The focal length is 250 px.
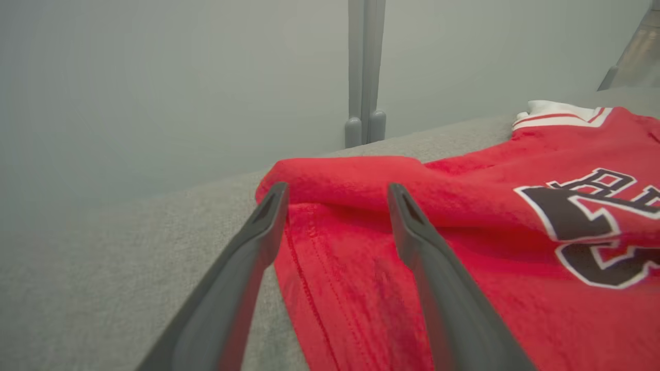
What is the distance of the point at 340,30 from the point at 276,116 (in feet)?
0.62

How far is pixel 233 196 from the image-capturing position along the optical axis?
21.4cm

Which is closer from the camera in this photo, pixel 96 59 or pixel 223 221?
pixel 223 221

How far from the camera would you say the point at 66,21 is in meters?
0.29

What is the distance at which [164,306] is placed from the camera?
0.14m

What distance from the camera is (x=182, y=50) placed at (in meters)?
0.36

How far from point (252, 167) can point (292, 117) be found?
0.13 meters

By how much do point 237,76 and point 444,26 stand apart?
1.359 feet

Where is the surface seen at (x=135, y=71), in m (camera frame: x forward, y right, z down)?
(0.352, -0.285, -0.153)

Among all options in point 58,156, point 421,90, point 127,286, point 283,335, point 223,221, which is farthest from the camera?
point 421,90

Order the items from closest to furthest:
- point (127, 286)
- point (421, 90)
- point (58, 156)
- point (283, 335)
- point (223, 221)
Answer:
1. point (283, 335)
2. point (127, 286)
3. point (223, 221)
4. point (58, 156)
5. point (421, 90)

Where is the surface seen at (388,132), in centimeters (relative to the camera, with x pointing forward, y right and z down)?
(60.7, 13.8, -10.8)

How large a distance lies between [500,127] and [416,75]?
0.29 meters

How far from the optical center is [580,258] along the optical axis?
0.14 metres

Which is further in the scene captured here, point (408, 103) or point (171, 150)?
point (408, 103)

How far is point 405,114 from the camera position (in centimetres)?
59.4

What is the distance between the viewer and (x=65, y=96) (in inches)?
13.24

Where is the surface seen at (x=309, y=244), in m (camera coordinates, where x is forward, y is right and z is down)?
(0.164, -0.014, 0.045)

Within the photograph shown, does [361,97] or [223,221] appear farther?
[361,97]

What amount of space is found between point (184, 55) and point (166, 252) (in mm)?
321

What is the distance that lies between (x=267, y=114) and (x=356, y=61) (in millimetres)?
192

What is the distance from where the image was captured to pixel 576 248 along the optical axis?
13.9 centimetres

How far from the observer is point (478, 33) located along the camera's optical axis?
0.53 m
